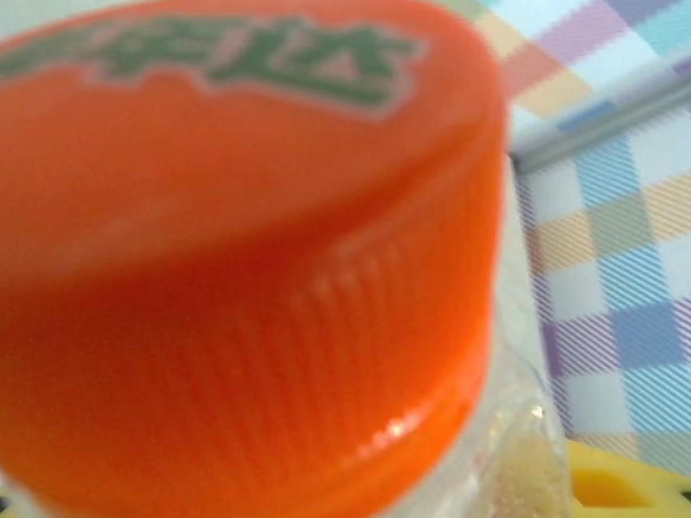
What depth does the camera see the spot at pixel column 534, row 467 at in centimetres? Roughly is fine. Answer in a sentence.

That's 7 centimeters.

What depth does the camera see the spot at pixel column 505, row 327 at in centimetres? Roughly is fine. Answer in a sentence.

That's 70 centimeters.

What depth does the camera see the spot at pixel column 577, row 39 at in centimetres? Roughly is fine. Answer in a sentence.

That's 62 centimeters.

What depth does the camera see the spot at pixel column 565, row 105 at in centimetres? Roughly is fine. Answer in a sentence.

That's 76 centimeters.

